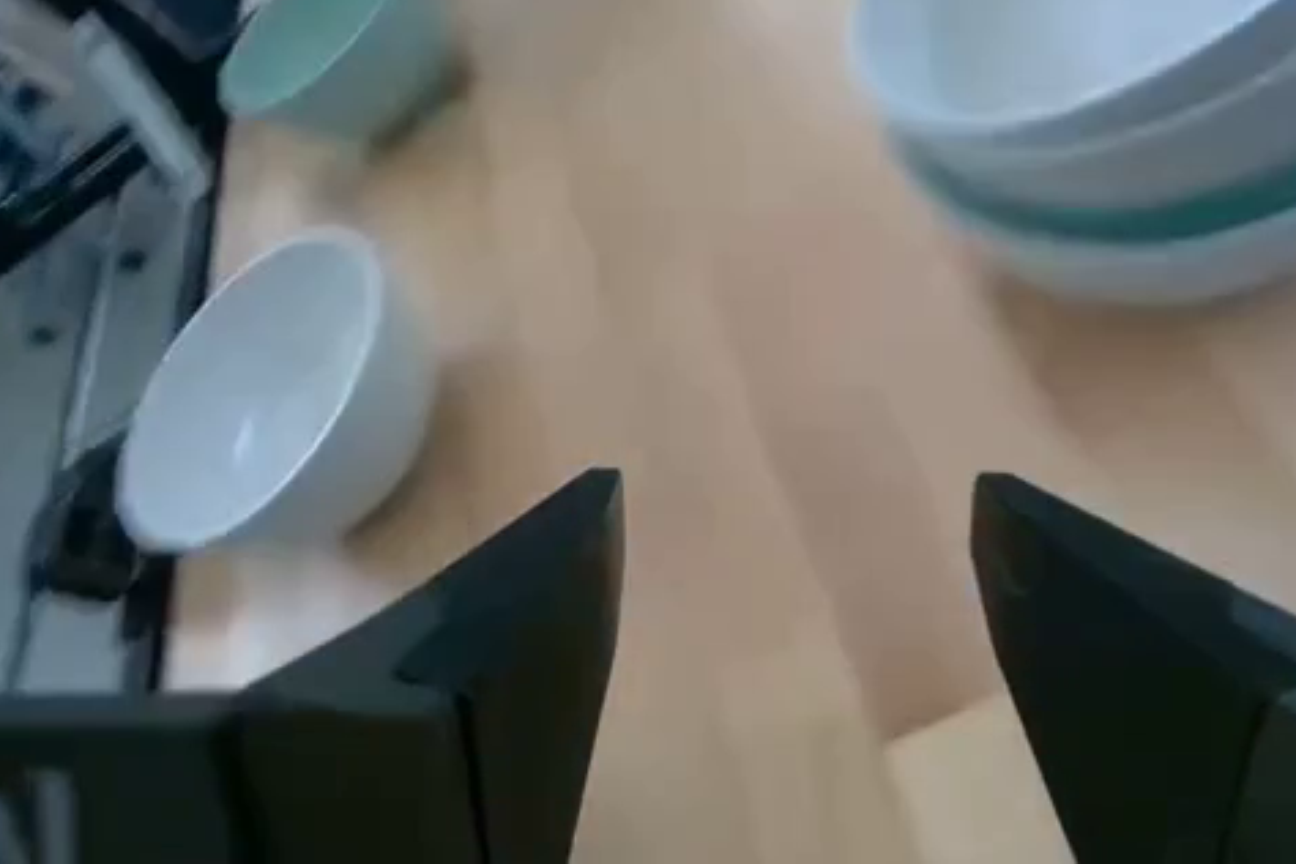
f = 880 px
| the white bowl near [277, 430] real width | 146 mm. |
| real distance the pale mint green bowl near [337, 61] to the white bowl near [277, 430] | 213 mm. |
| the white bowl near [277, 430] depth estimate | 431 mm. |
